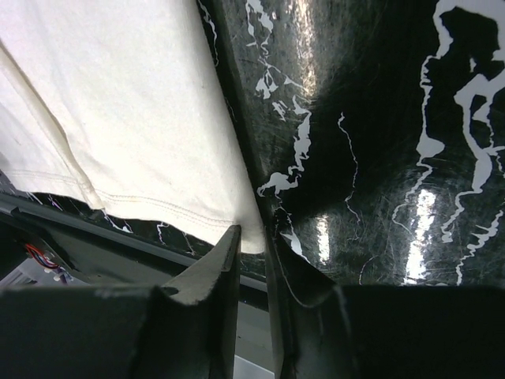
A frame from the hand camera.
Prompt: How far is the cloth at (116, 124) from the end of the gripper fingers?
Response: 3.3 inches

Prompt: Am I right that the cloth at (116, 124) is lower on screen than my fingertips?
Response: no

